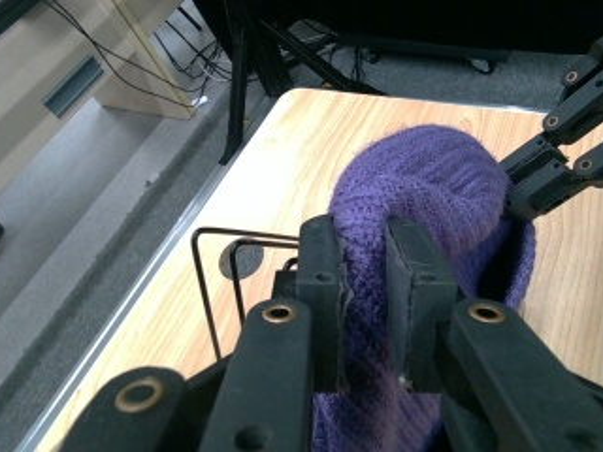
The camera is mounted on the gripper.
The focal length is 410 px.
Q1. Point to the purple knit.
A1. (366, 283)

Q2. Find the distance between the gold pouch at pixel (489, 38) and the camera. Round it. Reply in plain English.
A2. I'd need a view that shows the gold pouch, and this one doesn't.

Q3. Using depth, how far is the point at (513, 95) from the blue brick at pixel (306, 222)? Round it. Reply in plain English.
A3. I'd need a view that shows the blue brick, and this one doesn't.

